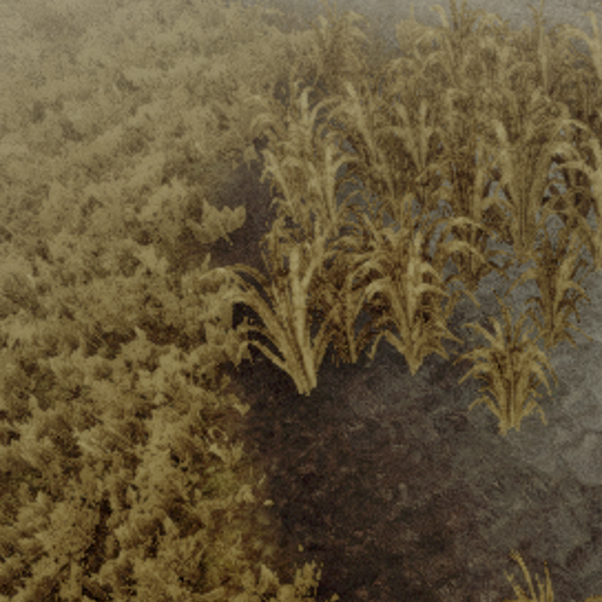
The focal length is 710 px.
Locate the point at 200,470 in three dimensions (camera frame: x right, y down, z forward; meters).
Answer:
(-0.84, 1.42, 6.15)

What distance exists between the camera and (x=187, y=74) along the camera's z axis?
9.91 metres

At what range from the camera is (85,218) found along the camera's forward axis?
27.5ft

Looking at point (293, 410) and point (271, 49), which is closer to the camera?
point (293, 410)

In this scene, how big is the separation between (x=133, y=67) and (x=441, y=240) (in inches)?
248

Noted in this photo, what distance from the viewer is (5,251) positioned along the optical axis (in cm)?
867

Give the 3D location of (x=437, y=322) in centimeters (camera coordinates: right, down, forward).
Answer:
(109, 15, 559)

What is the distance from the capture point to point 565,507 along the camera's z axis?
5293mm

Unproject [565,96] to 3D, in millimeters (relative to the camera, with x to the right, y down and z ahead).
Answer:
(2601, -2020, 6727)

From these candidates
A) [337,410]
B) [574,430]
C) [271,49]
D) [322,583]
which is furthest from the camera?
[271,49]

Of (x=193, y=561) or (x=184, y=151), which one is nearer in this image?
(x=193, y=561)

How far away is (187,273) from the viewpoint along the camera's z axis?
23.5 feet

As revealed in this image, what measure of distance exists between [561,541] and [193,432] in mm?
3091

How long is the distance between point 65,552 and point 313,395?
91.6 inches

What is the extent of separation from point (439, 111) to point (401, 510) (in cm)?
365

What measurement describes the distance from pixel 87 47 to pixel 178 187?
203 inches

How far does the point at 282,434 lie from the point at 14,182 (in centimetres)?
511

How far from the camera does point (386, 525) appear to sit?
18.0 feet

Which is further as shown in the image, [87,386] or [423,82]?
[423,82]

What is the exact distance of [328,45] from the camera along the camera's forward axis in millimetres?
8324

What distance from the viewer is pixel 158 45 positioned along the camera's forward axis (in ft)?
33.9

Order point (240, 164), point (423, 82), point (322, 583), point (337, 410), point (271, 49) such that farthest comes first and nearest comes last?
1. point (271, 49)
2. point (240, 164)
3. point (423, 82)
4. point (337, 410)
5. point (322, 583)

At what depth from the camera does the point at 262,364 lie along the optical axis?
6.77 meters
